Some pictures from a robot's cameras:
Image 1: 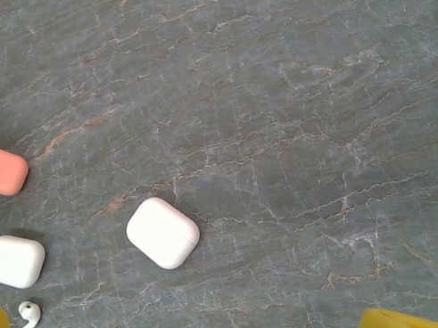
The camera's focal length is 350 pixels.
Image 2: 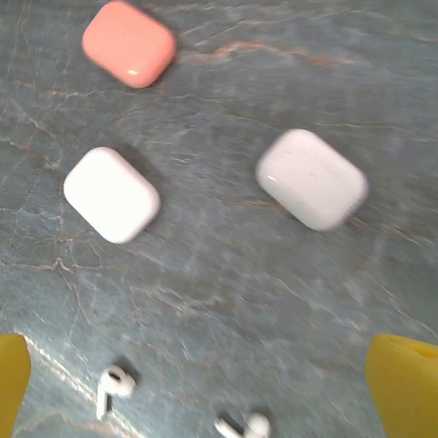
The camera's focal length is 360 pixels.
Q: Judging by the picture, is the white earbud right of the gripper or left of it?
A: Left
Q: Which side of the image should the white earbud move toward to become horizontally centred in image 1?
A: Right
